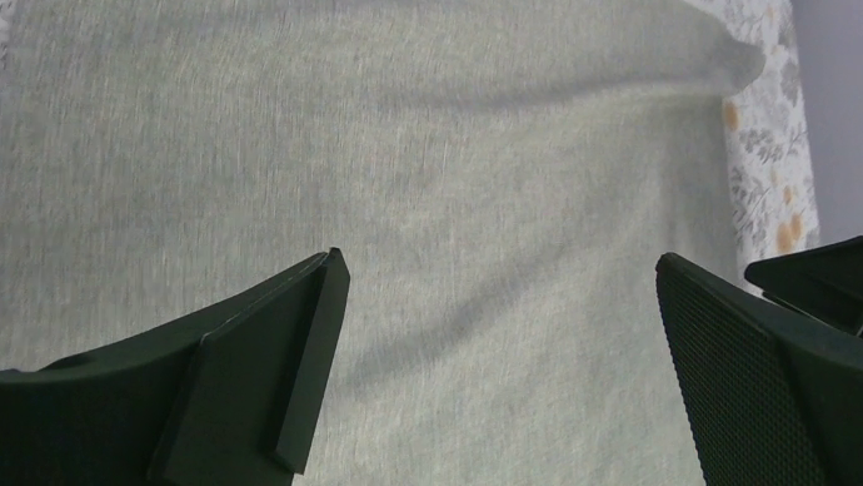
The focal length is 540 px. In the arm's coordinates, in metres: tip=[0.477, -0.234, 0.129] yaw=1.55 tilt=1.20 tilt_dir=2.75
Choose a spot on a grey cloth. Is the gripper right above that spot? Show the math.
Grey cloth: at (360, 69)
Spot straight below the gripper: (319, 268)
Error right in the picture ≈ 0.013 m
Error up in the picture ≈ 0.093 m
Picture right, in the arm's axes = (cos(yaw), sin(yaw)) = (cos(1.55), sin(1.55)) = (0.021, 1.000)
Picture up, in the arm's axes = (-sin(yaw), cos(yaw)) = (-1.000, 0.021)
Move = error right * picture right + error up * picture up = 0.013 * (0.021, 1.000) + 0.093 * (-1.000, 0.021) = (-0.093, 0.015) m
Goal = tip + move = (0.477, -0.234) + (-0.093, 0.015) = (0.384, -0.219) m
Distance to move = sqrt((-0.093)^2 + 0.015^2) = 0.094 m
Lined up (within 0.02 m)? 0.094 >= 0.02, so no
